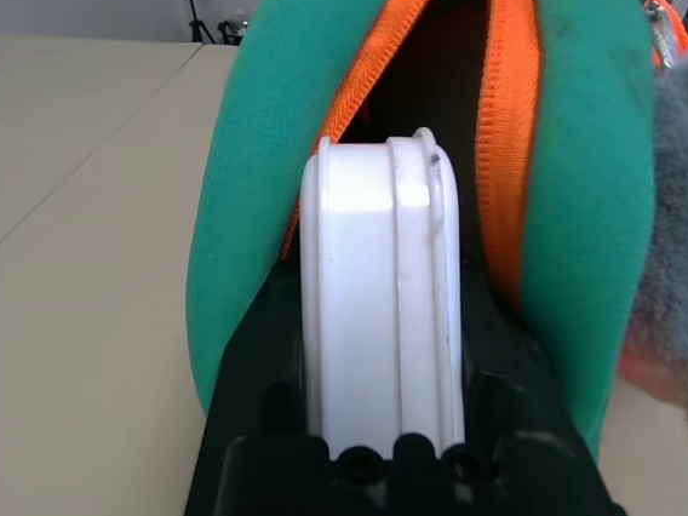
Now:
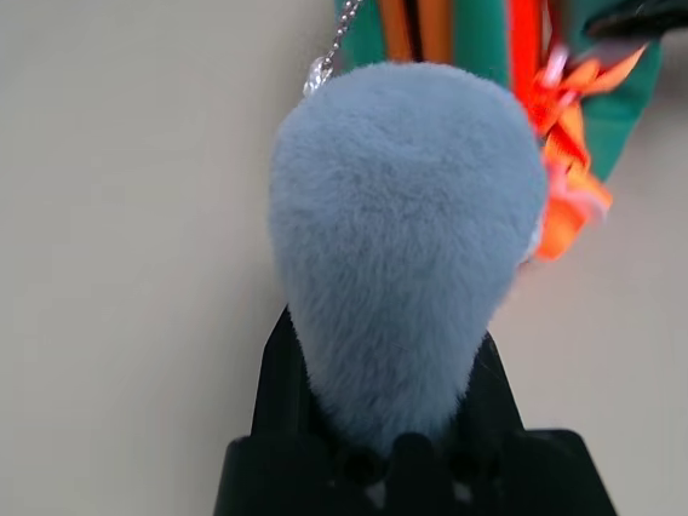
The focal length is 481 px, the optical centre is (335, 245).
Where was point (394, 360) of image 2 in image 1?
moved
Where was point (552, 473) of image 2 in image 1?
on the gripper
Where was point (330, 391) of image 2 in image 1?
moved
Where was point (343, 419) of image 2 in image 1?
moved
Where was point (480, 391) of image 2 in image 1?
on the gripper
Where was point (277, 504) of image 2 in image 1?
on the gripper
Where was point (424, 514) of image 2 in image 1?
on the gripper
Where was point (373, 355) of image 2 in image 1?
moved
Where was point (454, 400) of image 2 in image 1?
moved
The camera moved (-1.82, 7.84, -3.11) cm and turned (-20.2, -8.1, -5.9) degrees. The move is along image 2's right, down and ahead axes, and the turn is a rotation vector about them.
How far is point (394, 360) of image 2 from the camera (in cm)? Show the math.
In image 1: it moved, so can't triangulate
Depth ≈ 7.8 cm
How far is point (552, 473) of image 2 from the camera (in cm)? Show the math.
In image 1: it moves with the camera, so can't triangulate
Depth ≈ 6.1 cm
